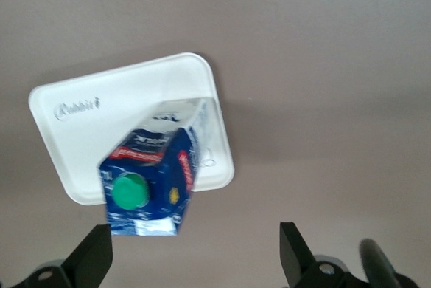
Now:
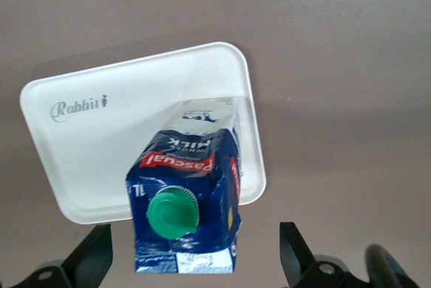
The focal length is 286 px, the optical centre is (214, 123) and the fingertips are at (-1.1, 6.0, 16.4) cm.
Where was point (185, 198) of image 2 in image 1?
[138, 181]
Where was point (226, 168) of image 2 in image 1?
[171, 159]
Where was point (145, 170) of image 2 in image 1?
[112, 161]
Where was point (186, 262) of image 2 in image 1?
[143, 227]
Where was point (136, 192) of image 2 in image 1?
[105, 177]
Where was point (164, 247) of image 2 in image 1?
[125, 216]
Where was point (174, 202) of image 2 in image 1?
[130, 184]
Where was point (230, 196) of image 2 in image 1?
[174, 179]
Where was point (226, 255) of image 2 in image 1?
[169, 222]
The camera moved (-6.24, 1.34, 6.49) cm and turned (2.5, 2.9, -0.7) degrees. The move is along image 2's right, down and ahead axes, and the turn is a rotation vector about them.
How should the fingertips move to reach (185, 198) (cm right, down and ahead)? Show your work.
In image 1: (138, 181)
Lens distortion: small
Without the rotation = (138, 181) rotated by (-2.5, -2.9, 0.7) degrees = (121, 194)
Disparity in x = 121 - 185 = -64 px
Pixels from centre = 121 - 214 = -93 px
Depth = (focal length * move right - pixels from centre * move ahead) / disparity = (286 * (-6.24) - (-93) * 6.49) / (-64) = (-1784.64 - (-603.57)) / (-64) = -1181.07 / (-64) = 18.5 cm
Right of the camera = (x - centre x) * depth / focal length = (185 - 214) * 18.5 / 286 = -1.9 cm
Down from the camera = (y - centre y) * depth / focal length = (198 - 123) * 18.5 / 286 = 4.9 cm
Offset = (right, down, depth) - fingertips = (-1.9, 4.9, 18.5) - (-1.1, 6.0, 16.4) = (-0.8, -1.1, 2.1) cm
Between the fingers? no
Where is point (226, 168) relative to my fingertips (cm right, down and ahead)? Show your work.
In image 1: (171, 159)
Lens distortion: small
Without the rotation = (171, 159) rotated by (-2.5, -2.9, 0.7) degrees = (155, 172)
Disparity in x = 155 - 226 = -71 px
Pixels from centre = 155 - 214 = -59 px
Depth = (focal length * move right - pixels from centre * move ahead) / disparity = (286 * (-6.24) - (-59) * 6.49) / (-71) = (-1784.64 - (-382.91)) / (-71) = -1401.73 / (-71) = 19.7 cm
Right of the camera = (x - centre x) * depth / focal length = (226 - 214) * 19.7 / 286 = 0.8 cm
Down from the camera = (y - centre y) * depth / focal length = (168 - 123) * 19.7 / 286 = 3.1 cm
Offset = (right, down, depth) - fingertips = (0.8, 3.1, 19.7) - (-1.1, 6.0, 16.4) = (1.9, -2.9, 3.3) cm
Between the fingers? no
